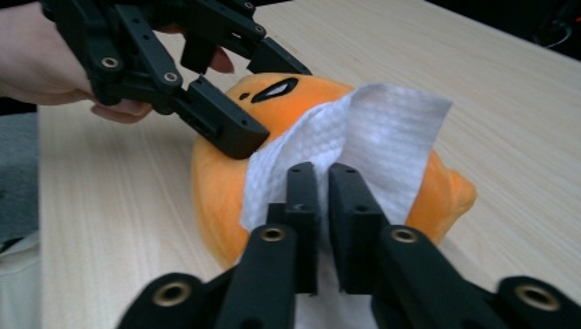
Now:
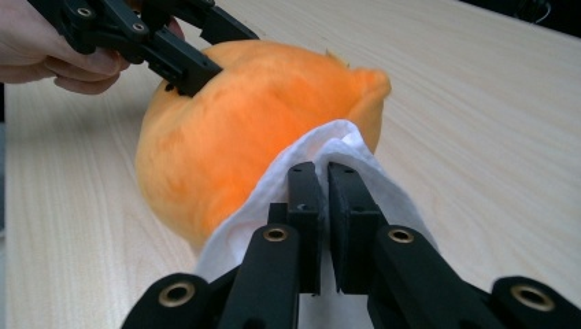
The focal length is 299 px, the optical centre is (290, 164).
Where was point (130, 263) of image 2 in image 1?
hidden
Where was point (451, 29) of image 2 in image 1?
[485, 58]
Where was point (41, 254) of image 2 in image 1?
[77, 279]
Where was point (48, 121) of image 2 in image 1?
[81, 132]
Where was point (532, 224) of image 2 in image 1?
out of view
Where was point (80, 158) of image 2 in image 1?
[113, 175]
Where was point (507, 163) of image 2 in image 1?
[553, 211]
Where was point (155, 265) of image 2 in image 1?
hidden
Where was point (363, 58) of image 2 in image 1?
[398, 84]
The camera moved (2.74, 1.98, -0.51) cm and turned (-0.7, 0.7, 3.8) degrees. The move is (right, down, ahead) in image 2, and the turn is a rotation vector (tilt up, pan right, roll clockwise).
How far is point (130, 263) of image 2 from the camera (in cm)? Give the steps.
In image 1: hidden, so can't triangulate
Depth ≈ 17.4 cm
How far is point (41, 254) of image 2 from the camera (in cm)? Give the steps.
In image 1: (77, 279)
Lens distortion: small
With the camera's turn undone = (77, 279) rotated by (0.7, -0.7, -3.8) degrees = (81, 290)
Disparity in x = 81 − 41 = 40 px
Pixels from centre = 81 − 290 = -209 px
Depth = (focal length × move right − pixels from centre × move ahead) ÷ disparity = (299 × 2.74 − (-209) × (-0.51)) ÷ 40 = (819.26 − 106.59) ÷ 40 = 712.67 ÷ 40 = 17.8 cm
